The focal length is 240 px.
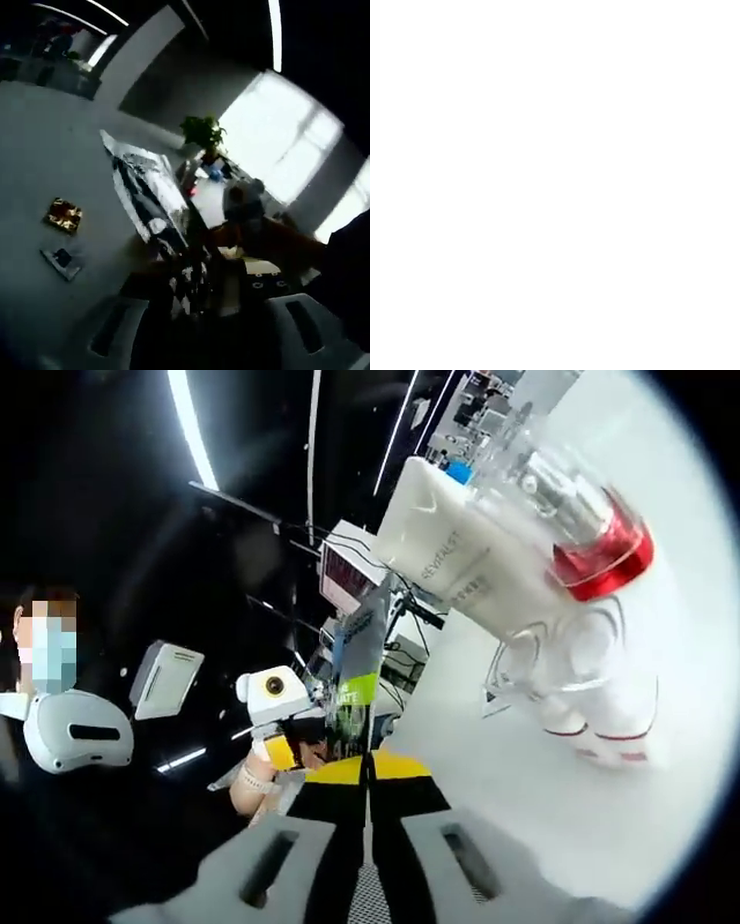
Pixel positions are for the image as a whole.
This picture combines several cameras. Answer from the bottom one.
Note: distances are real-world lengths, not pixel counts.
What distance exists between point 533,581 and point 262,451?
2941 mm

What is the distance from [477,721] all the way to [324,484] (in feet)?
13.27

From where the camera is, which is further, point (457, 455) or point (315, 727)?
point (457, 455)

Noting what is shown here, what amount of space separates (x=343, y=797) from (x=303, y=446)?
11.185 feet

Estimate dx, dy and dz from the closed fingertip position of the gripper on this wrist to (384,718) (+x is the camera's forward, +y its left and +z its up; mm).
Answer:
(1275, -87, -380)

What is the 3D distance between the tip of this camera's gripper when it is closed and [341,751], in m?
0.04

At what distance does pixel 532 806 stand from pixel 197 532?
268.0cm

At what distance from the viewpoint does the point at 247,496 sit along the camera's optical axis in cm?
214.5

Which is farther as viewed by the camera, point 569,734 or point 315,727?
point 315,727

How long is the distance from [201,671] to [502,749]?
11.849 ft

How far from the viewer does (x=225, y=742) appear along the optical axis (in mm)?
3896

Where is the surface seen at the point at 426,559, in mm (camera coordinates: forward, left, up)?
(91, -24, 34)

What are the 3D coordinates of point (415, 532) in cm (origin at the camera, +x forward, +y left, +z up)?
(8.3, -1.8, 4.3)

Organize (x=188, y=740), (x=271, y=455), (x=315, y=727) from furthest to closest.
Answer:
(x=188, y=740) > (x=271, y=455) > (x=315, y=727)

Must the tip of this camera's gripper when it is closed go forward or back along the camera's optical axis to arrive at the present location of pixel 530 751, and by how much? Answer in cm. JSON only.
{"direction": "forward", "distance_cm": 2.8}

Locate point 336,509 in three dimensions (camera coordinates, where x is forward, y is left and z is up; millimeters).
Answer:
(4053, 581, 2560)

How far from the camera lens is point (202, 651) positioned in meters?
2.69

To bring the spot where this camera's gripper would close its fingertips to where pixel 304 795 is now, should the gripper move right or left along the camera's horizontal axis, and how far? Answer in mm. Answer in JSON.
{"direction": "left", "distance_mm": 34}

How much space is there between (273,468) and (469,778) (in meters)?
3.17

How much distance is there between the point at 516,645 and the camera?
0.08 meters

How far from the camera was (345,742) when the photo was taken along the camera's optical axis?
140 millimetres

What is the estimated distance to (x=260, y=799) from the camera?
30.0cm

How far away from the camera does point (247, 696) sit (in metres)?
0.26

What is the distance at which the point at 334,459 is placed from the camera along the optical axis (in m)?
2.90

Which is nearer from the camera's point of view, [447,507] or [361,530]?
[447,507]

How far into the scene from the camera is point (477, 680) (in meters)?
0.31

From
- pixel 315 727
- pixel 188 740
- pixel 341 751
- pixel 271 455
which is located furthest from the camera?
pixel 188 740
